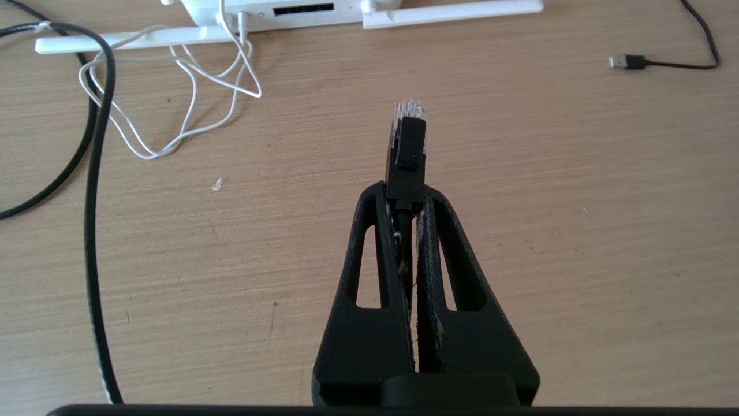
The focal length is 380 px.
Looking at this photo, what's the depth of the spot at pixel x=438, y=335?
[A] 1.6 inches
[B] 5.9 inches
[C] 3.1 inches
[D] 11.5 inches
[C] 3.1 inches

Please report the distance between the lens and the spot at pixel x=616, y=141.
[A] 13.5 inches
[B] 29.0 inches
[A] 13.5 inches

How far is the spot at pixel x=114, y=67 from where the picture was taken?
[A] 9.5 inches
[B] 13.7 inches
[B] 13.7 inches

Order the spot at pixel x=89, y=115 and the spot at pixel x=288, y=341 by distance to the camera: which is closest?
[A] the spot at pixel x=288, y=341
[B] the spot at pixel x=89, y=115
[A] the spot at pixel x=288, y=341

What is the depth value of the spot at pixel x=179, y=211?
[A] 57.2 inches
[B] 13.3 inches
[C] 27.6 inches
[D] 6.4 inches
[B] 13.3 inches

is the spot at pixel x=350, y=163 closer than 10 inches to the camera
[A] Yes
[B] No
[B] No

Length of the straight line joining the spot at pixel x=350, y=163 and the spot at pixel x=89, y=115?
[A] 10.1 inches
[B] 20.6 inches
[A] 10.1 inches

